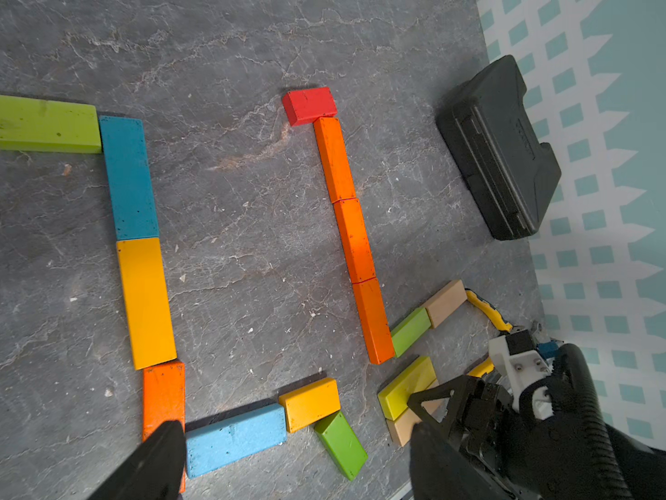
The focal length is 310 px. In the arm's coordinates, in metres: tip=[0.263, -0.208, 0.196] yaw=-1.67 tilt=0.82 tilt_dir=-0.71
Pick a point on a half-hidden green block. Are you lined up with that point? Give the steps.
Half-hidden green block: at (31, 124)
Going straight down, the gripper lands at: (182, 370)
Offset right in the picture ≈ -0.107 m
Offset up in the picture ≈ 0.157 m
Picture right, in the arm's axes = (cos(yaw), sin(yaw)) = (cos(-1.67), sin(-1.67)) = (-0.099, -0.995)
Picture up, in the arm's axes = (-sin(yaw), cos(yaw)) = (0.995, -0.099)
Move = offset right × picture right + offset up × picture up = -0.107 × (-0.099, -0.995) + 0.157 × (0.995, -0.099) = (0.167, 0.091) m
New position = tip + move = (0.263, -0.208) + (0.167, 0.091) = (0.430, -0.117) m
Length of the move = √(0.167² + 0.091²) = 0.190 m
Lined up (within 0.02 m)? 0.190 ≥ 0.02, so no
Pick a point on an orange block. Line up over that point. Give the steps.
Orange block: at (347, 208)
Going straight down, the gripper lands at: (182, 370)
Offset right in the picture ≈ 0.171 m
Offset up in the picture ≈ 0.152 m
Picture right, in the arm's axes = (cos(yaw), sin(yaw)) = (cos(-1.67), sin(-1.67)) = (-0.099, -0.995)
Picture up, in the arm's axes = (-sin(yaw), cos(yaw)) = (0.995, -0.099)
Move = offset right × picture right + offset up × picture up = 0.171 × (-0.099, -0.995) + 0.152 × (0.995, -0.099) = (0.134, -0.185) m
New position = tip + move = (0.263, -0.208) + (0.134, -0.185) = (0.397, -0.393) m
Length of the move = √(0.134² + (-0.185)²) = 0.228 m
Lined up before the move (within 0.02 m)? 0.228 ≥ 0.02, so no
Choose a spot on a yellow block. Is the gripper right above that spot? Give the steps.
Yellow block: at (149, 322)
Going straight down, the gripper lands at: (182, 370)
Offset right in the picture ≈ -0.025 m
Offset up in the picture ≈ 0.034 m
Picture right, in the arm's axes = (cos(yaw), sin(yaw)) = (cos(-1.67), sin(-1.67)) = (-0.099, -0.995)
Picture up, in the arm's axes = (-sin(yaw), cos(yaw)) = (0.995, -0.099)
Move = offset right × picture right + offset up × picture up = -0.025 × (-0.099, -0.995) + 0.034 × (0.995, -0.099) = (0.036, 0.022) m
New position = tip + move = (0.263, -0.208) + (0.036, 0.022) = (0.299, -0.186) m
Length of the move = √(0.036² + 0.022²) = 0.042 m
Lined up (within 0.02 m)? 0.042 ≥ 0.02, so no
